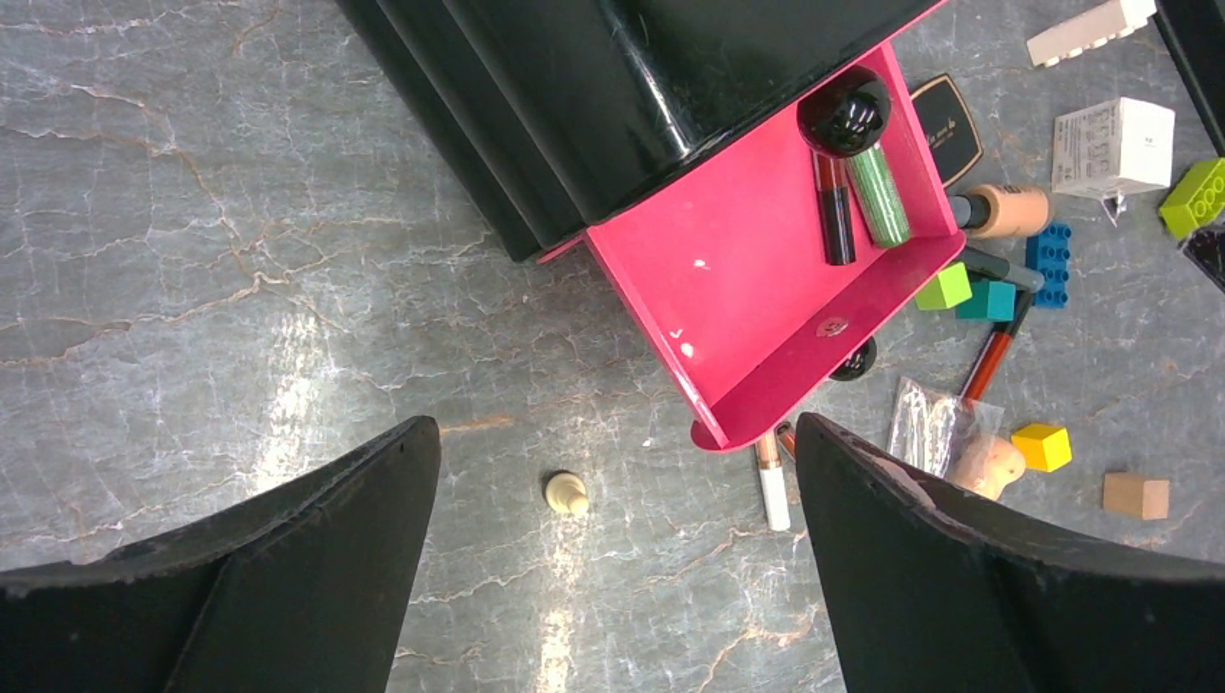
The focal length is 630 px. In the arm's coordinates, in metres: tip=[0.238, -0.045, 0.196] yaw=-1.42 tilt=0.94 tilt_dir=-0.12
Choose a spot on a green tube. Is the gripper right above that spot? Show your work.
Green tube: at (890, 223)
Spot straight below the gripper: (493, 388)
Offset right in the picture ~ 0.189 m
Offset up in the picture ~ 0.083 m
Picture right, in the arm's axes = (cos(yaw), sin(yaw)) = (cos(-1.42), sin(-1.42)) = (0.150, -0.989)
Picture up, in the arm's axes = (-sin(yaw), cos(yaw)) = (0.989, 0.150)
Move = offset right * picture right + offset up * picture up = 0.189 * (0.150, -0.989) + 0.083 * (0.989, 0.150) = (0.110, -0.174) m
Goal = tip + move = (0.238, -0.045) + (0.110, -0.174) = (0.348, -0.219) m
Length of the move = sqrt(0.110**2 + (-0.174)**2) = 0.206 m
Lined up (within 0.02 m)? 0.206 >= 0.02, so no
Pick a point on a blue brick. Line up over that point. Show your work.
Blue brick: at (1048, 253)
Spot straight below the gripper: (493, 388)
Offset right in the picture ~ 0.398 m
Offset up in the picture ~ 0.088 m
Picture right, in the arm's axes = (cos(yaw), sin(yaw)) = (cos(-1.42), sin(-1.42)) = (0.150, -0.989)
Picture up, in the arm's axes = (-sin(yaw), cos(yaw)) = (0.989, 0.150)
Move = offset right * picture right + offset up * picture up = 0.398 * (0.150, -0.989) + 0.088 * (0.989, 0.150) = (0.147, -0.380) m
Goal = tip + move = (0.238, -0.045) + (0.147, -0.380) = (0.385, -0.425) m
Length of the move = sqrt(0.147**2 + (-0.380)**2) = 0.407 m
Lined up before moving (within 0.02 m)? 0.407 >= 0.02, so no
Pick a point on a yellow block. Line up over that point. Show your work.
Yellow block: at (1043, 443)
Spot straight below the gripper: (493, 388)
Offset right in the picture ~ 0.380 m
Offset up in the picture ~ -0.049 m
Picture right, in the arm's axes = (cos(yaw), sin(yaw)) = (cos(-1.42), sin(-1.42)) = (0.150, -0.989)
Picture up, in the arm's axes = (-sin(yaw), cos(yaw)) = (0.989, 0.150)
Move = offset right * picture right + offset up * picture up = 0.380 * (0.150, -0.989) + (-0.049) * (0.989, 0.150) = (0.009, -0.383) m
Goal = tip + move = (0.238, -0.045) + (0.009, -0.383) = (0.247, -0.428) m
Length of the move = sqrt(0.009**2 + (-0.383)**2) = 0.383 m
Lined up before moving (within 0.02 m)? 0.383 >= 0.02, so no
